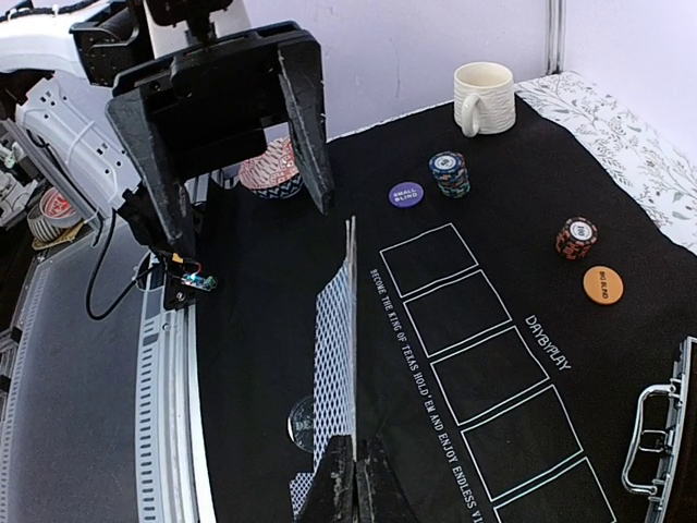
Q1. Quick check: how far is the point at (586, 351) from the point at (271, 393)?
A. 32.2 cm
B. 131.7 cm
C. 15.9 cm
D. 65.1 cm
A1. A. 32.2 cm

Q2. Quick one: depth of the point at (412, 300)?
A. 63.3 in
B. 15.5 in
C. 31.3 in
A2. B. 15.5 in

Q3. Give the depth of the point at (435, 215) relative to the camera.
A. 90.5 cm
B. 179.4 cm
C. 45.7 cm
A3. C. 45.7 cm

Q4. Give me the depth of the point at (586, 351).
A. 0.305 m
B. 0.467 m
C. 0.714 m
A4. A. 0.305 m

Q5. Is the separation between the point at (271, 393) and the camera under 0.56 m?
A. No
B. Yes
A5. B. Yes

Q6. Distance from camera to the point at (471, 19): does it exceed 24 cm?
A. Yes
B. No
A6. A. Yes

